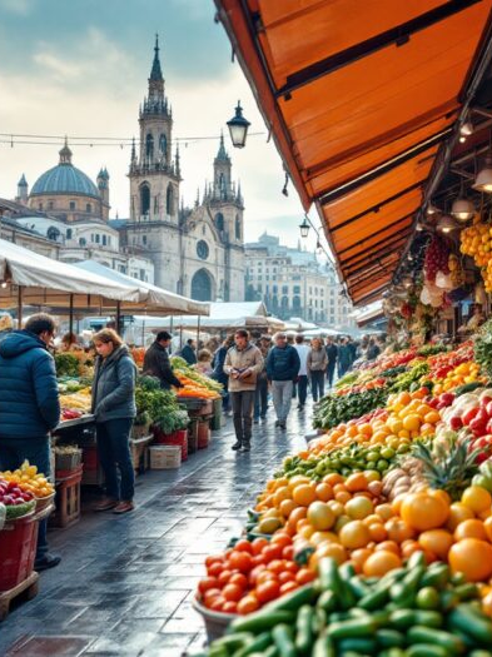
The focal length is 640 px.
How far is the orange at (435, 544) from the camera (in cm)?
240.0
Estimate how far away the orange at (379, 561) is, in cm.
227.7
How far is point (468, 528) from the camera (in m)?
2.36
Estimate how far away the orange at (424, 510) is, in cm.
256.1
